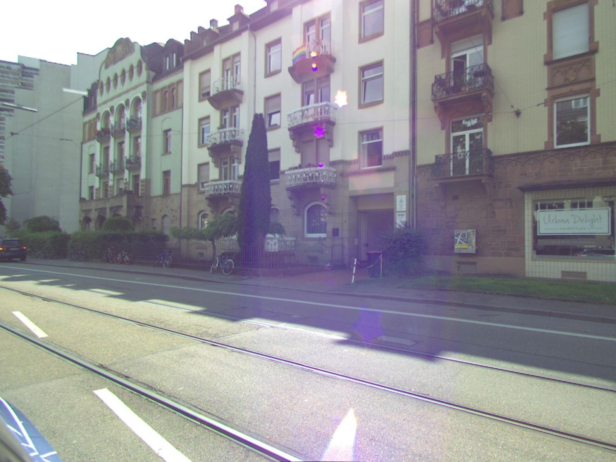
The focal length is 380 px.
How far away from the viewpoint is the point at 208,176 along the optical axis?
29.4 metres

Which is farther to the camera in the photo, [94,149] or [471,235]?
[94,149]

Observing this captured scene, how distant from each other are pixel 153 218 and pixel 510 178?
28.4 m

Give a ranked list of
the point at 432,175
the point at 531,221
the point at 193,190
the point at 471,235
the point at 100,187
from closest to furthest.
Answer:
1. the point at 531,221
2. the point at 471,235
3. the point at 432,175
4. the point at 193,190
5. the point at 100,187

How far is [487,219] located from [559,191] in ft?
9.40

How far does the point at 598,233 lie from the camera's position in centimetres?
1388

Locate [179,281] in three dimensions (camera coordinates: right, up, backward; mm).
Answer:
(-5382, -2059, -16402)

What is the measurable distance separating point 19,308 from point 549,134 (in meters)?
18.1

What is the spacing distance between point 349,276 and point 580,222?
362 inches

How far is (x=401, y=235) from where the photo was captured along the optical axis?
16.9 metres

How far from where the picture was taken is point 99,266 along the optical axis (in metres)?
23.5

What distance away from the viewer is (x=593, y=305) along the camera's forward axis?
9.24 metres

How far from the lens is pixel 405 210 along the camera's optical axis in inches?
734

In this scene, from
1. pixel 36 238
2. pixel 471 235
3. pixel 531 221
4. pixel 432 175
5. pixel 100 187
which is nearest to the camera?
pixel 531 221

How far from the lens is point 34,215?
53.2 m

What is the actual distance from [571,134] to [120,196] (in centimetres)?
3494

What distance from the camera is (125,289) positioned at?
12.7 meters

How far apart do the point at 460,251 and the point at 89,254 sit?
971 inches

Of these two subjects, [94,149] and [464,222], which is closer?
[464,222]

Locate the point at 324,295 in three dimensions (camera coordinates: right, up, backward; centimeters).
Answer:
(51, -193, -1190)

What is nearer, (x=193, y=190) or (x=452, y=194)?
(x=452, y=194)

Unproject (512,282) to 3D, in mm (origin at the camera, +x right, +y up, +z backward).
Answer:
(6980, -1692, -12870)

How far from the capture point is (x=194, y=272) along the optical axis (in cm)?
1930
